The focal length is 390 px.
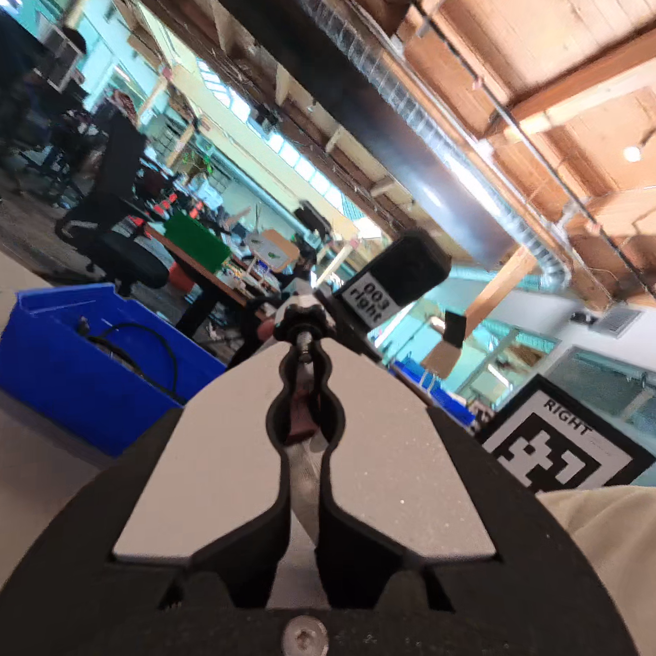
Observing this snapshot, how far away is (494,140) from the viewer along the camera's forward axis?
154.88 inches

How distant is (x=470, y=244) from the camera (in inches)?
184.94

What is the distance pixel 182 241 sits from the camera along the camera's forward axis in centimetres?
171.2

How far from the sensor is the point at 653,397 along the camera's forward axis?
393.1cm

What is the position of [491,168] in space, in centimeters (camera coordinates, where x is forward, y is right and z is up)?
(400.7, 154.2, 148.8)

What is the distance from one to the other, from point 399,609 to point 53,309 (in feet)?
1.67

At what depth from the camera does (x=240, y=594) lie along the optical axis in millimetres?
330

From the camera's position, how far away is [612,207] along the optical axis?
390.3cm

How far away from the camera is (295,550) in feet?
1.57

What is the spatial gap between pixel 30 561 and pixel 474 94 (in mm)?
4767

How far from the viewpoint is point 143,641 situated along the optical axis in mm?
43

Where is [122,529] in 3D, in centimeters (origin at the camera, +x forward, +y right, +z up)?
(6.1, -3.6, -3.5)

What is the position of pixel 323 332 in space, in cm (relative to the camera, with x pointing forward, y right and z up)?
(15.0, -0.2, -0.3)

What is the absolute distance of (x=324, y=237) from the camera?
9.482 feet
